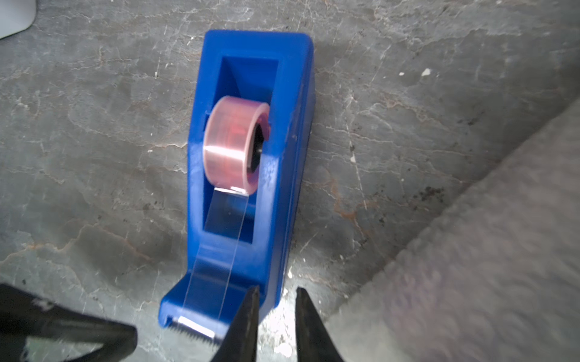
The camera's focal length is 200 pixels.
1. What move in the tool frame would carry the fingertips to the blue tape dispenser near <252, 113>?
1.3 centimetres to the left, 7.2 centimetres up and 3.3 centimetres forward
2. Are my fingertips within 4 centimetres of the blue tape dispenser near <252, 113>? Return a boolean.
False
